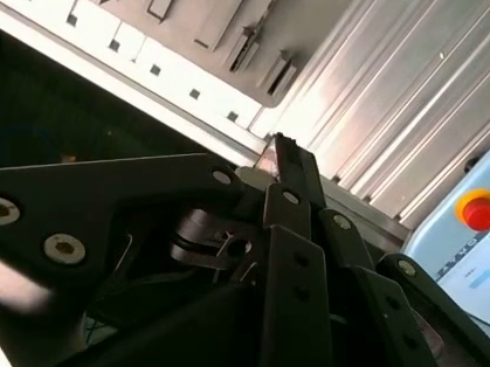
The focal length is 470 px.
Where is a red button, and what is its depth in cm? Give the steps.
Pixel: (481, 213)
Endpoints: (473, 199), (488, 228)
Apparent span = √((488 - 473)² + (228 - 199)²) = 33 px
True span ≈ 2.9 cm
Depth = focal length · true span / apparent span = 470 · 2.9 / 33 = 41.3 cm
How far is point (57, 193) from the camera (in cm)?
8.4
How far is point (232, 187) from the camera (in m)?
0.117
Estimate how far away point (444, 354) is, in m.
0.112
